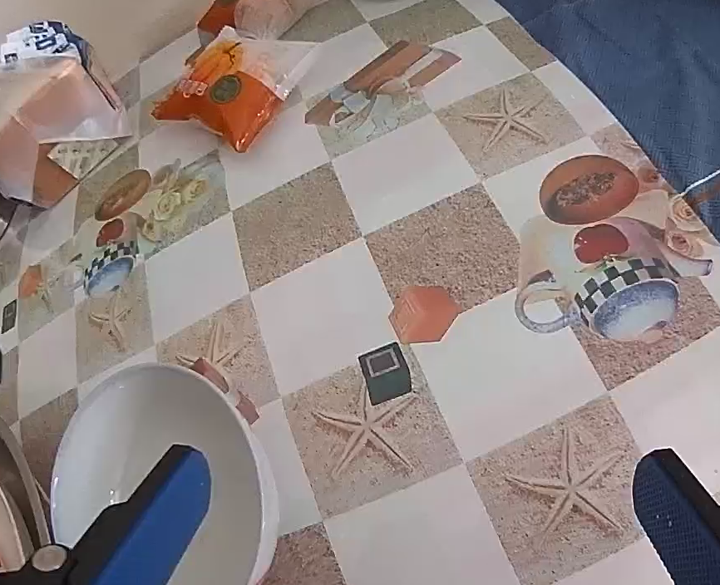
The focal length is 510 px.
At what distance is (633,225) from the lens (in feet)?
0.696

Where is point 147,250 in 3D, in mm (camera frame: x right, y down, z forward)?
(-135, -26, 303)

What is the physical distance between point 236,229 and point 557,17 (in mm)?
245

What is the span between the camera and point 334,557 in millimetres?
192

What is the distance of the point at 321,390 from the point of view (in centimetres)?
22.6

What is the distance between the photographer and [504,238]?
0.230 m

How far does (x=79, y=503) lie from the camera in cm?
19.0

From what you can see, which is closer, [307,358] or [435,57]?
[307,358]

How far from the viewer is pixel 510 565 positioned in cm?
16.9

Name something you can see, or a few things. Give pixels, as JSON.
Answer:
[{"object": "white bowl", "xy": [229, 503]}]

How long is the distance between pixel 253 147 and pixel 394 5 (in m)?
0.157

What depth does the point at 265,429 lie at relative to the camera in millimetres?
227

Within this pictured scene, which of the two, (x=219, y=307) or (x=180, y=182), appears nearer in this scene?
(x=219, y=307)

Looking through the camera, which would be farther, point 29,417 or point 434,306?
point 29,417

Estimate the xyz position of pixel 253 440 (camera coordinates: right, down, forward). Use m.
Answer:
(-0.038, 0.051, 0.170)

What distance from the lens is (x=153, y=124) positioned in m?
0.365

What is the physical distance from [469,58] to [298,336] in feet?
0.652

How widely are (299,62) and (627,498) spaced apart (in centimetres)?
30.0
